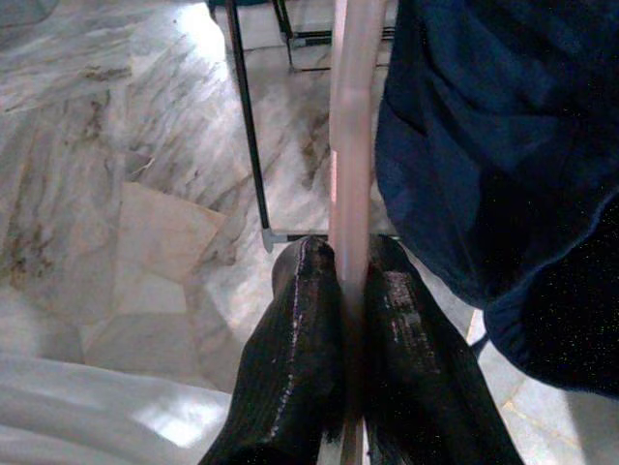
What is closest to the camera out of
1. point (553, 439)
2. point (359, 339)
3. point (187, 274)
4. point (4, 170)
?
point (359, 339)

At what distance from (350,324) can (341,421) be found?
1.7cm

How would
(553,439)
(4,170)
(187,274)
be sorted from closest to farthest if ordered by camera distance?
1. (553,439)
2. (187,274)
3. (4,170)

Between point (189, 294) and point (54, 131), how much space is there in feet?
2.217

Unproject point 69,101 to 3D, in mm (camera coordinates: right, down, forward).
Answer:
(-714, -379, 1153)

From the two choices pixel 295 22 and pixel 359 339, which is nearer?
pixel 359 339

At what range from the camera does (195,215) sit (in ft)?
2.985

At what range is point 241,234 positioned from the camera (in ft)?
2.868

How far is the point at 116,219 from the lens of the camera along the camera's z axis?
0.921 meters

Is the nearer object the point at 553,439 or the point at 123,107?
the point at 553,439

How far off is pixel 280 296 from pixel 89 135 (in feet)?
3.939

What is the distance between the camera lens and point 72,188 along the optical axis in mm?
977

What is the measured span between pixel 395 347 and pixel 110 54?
147.9 centimetres

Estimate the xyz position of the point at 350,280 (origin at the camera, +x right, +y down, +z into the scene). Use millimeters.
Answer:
(8, 10, 74)

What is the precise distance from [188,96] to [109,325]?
0.665 m

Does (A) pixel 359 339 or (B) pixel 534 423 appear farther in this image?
(B) pixel 534 423

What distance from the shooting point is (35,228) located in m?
0.925

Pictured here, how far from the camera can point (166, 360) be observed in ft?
2.476

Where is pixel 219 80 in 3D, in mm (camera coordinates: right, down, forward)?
(-267, -433, 1143)

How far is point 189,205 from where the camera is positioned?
0.923 m

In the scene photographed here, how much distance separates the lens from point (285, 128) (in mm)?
1019

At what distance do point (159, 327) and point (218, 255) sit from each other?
18.8 cm

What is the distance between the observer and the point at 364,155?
0.075 meters
